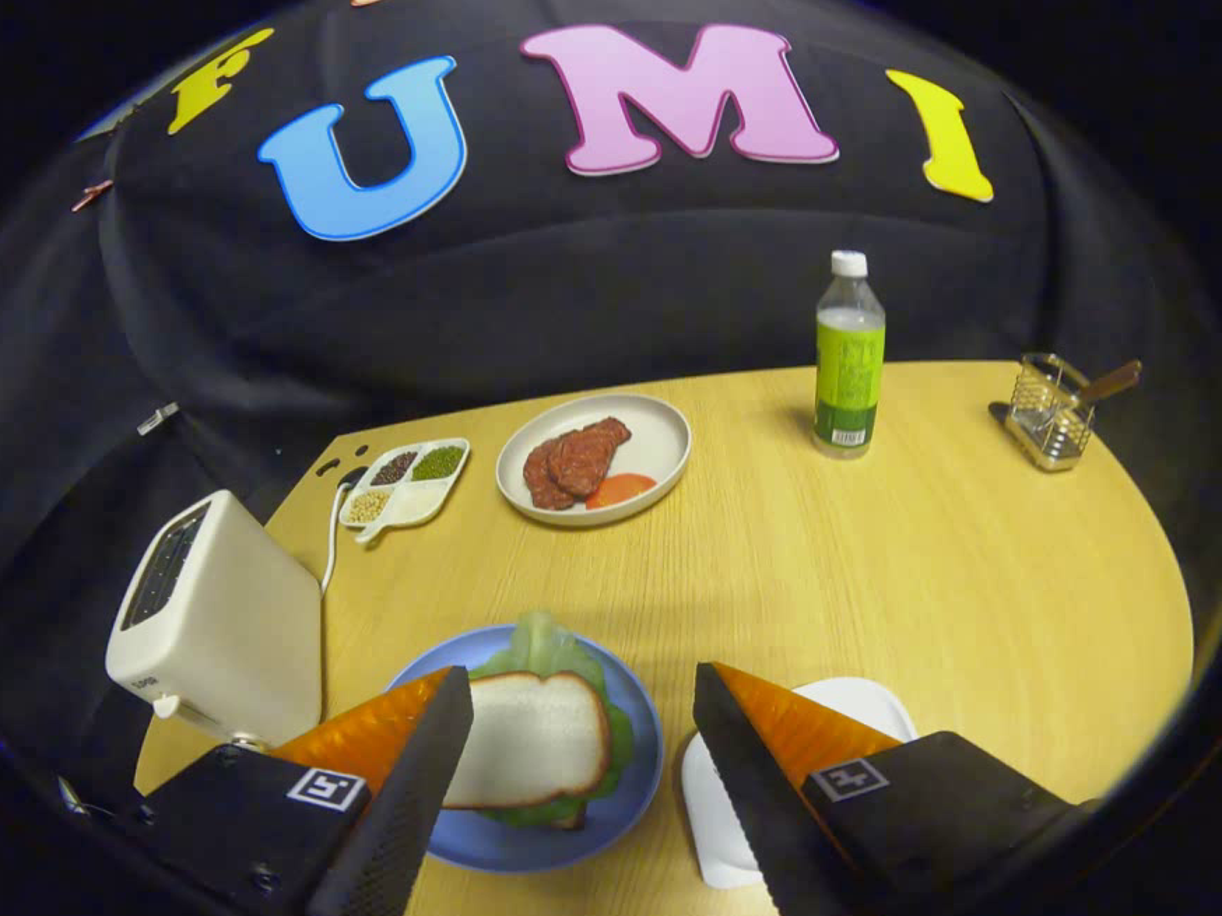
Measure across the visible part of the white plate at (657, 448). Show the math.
Physical size ≈ 20.8 cm
Opposite edges: (497, 484), (691, 436)
Size in the image = √((691 − 497)² + (484 − 436)²) = 200 px
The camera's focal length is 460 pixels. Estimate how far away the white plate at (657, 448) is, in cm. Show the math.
Distance from the camera = focal length × physical size ÷ size in the image = 460 × 20.8 ÷ 200 = 47.8 cm
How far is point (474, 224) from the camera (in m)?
0.487
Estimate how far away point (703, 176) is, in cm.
41.6
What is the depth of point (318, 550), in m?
0.495
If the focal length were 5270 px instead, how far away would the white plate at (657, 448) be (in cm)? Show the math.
Distance from the camera = focal length × physical size ÷ size in the image = 5270 × 20.8 ÷ 200 = 548.1 cm
